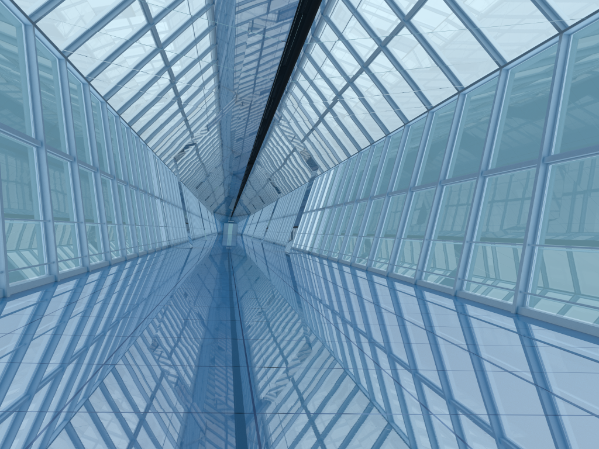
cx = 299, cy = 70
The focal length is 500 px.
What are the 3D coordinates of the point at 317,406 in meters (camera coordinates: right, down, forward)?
(0.11, 1.93, 2.85)

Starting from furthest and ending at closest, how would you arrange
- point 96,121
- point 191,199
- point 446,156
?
1. point 191,199
2. point 96,121
3. point 446,156

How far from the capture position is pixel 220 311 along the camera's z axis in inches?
235

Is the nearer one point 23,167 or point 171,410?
point 171,410

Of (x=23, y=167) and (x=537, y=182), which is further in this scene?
(x=23, y=167)

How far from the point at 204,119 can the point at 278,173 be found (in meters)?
13.1

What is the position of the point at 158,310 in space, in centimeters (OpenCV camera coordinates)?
(-166, 283, 583)

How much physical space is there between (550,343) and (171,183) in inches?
854

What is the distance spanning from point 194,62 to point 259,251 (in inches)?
710

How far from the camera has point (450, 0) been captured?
643cm

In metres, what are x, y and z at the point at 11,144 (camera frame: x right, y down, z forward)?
(-16.18, 4.16, 27.88)

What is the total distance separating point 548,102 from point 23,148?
27.2 metres

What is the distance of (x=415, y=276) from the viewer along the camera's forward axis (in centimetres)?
1088

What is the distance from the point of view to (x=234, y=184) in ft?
101

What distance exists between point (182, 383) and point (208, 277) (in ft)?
23.7

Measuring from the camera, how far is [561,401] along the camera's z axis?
314 cm

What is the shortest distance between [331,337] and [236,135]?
1057 cm

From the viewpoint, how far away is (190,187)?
42947 millimetres

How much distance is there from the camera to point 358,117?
13.6m

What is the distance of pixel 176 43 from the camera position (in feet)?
27.6

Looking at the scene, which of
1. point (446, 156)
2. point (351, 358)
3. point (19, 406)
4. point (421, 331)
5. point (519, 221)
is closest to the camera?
point (19, 406)

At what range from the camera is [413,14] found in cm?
672
